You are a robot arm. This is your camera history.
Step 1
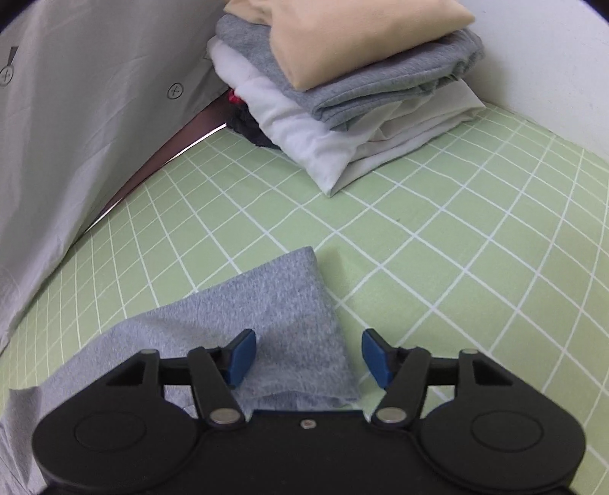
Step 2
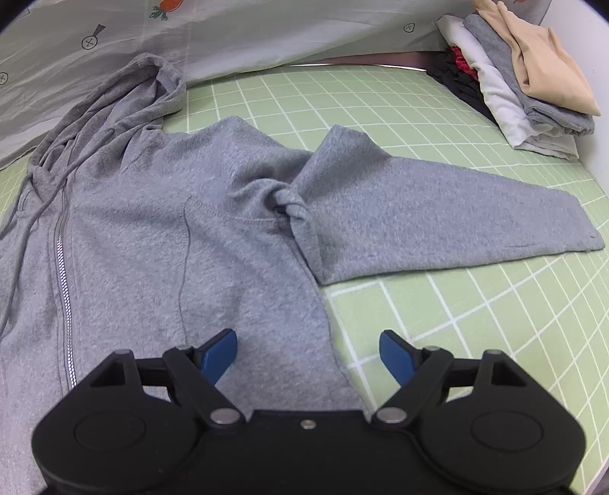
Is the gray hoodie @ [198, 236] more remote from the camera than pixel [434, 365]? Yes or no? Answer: yes
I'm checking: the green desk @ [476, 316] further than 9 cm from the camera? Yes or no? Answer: yes
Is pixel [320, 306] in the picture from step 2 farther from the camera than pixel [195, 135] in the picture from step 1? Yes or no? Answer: no
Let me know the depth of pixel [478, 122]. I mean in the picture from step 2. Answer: 36.7 cm
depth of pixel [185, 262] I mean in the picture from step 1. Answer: 24.6 cm
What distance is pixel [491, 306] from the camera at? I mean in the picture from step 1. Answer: 15.8 cm
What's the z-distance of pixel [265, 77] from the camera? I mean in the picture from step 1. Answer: 24.9 cm
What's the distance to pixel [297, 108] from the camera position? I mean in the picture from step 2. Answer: 31.6 cm
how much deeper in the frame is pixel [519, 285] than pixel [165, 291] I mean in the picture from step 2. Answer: 3.1 cm
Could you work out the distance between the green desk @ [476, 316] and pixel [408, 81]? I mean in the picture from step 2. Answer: 44.9 cm
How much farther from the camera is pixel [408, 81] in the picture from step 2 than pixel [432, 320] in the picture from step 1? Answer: 25.8 cm
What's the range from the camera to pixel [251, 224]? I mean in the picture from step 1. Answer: 25.4 cm
